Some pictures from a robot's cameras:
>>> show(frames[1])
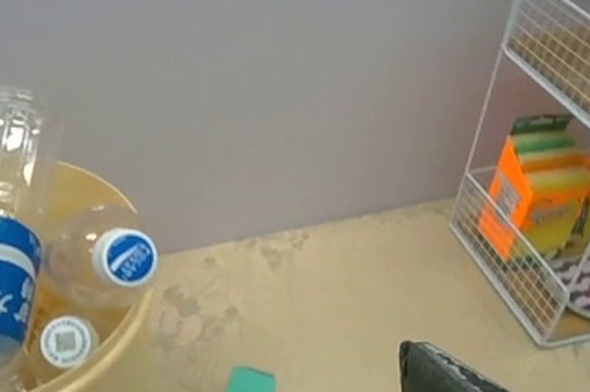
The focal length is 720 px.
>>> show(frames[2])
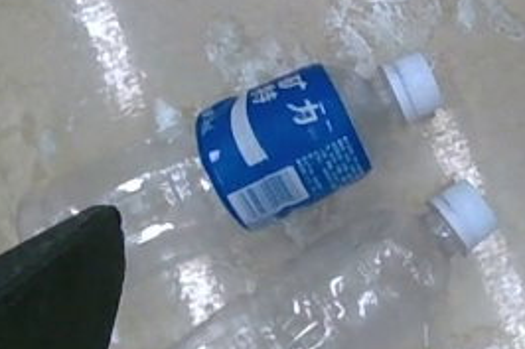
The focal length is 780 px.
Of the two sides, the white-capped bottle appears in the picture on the right.
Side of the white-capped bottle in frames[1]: left.
